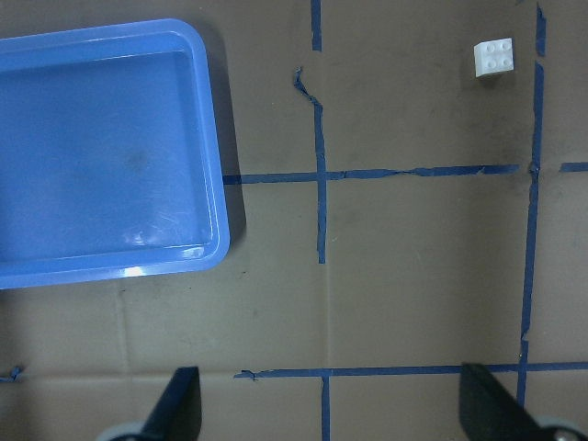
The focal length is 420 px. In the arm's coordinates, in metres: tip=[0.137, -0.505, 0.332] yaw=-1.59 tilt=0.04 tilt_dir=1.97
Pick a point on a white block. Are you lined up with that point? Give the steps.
White block: pixel (492, 55)
Spot straight below the gripper: (317, 239)
Error right in the picture ~ 0.180 m
Error up in the picture ~ 0.192 m
Picture right, in the arm's axes = (cos(yaw), sin(yaw)) = (cos(-1.59), sin(-1.59)) = (-0.019, -1.000)
Picture up, in the arm's axes = (-sin(yaw), cos(yaw)) = (1.000, -0.019)
Move = error right * picture right + error up * picture up = 0.180 * (-0.019, -1.000) + 0.192 * (1.000, -0.019) = (0.189, -0.184) m
Target = tip + move = (0.137, -0.505) + (0.189, -0.184) = (0.326, -0.689) m
Distance to move = sqrt(0.189**2 + (-0.184)**2) = 0.264 m
Lined up (within 0.02 m)? 0.264 >= 0.02, so no
